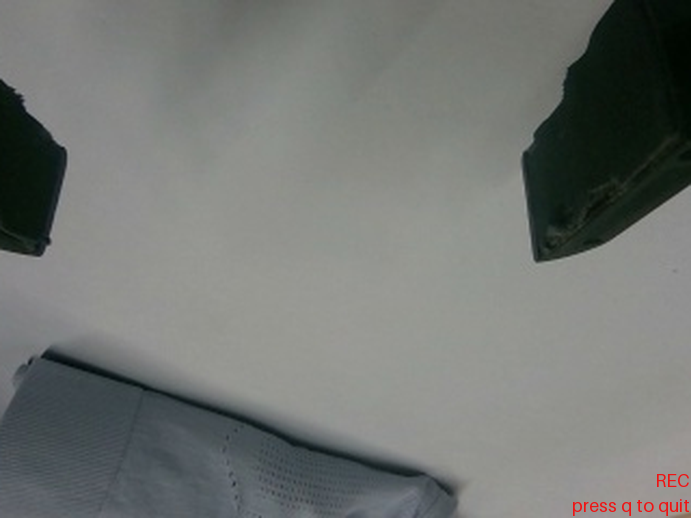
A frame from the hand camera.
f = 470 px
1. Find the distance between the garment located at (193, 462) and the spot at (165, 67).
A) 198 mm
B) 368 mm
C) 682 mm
A
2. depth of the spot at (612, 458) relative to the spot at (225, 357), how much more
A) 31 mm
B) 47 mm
B
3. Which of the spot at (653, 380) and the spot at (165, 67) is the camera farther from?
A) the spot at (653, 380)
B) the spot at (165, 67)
A
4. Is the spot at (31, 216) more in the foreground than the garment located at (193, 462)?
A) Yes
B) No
A
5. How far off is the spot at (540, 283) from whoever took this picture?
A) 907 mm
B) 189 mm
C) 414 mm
B
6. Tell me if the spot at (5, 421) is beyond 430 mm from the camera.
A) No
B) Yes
A
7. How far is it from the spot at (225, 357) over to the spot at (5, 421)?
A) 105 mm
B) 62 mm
A
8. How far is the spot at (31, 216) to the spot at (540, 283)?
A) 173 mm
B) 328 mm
A
